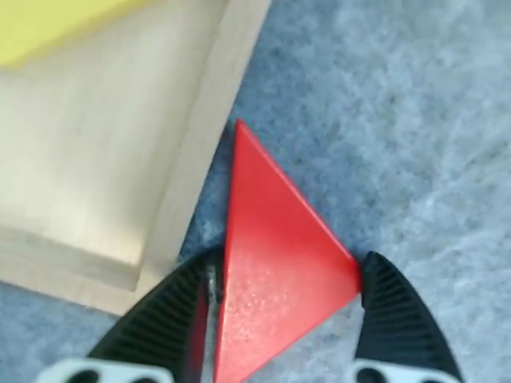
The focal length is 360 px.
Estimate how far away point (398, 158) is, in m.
0.11
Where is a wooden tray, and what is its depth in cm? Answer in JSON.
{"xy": [112, 120], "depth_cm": 10.6}
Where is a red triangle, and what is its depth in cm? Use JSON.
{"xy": [291, 274], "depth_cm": 11.2}
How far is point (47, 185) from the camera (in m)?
0.11
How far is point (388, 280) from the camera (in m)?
0.10
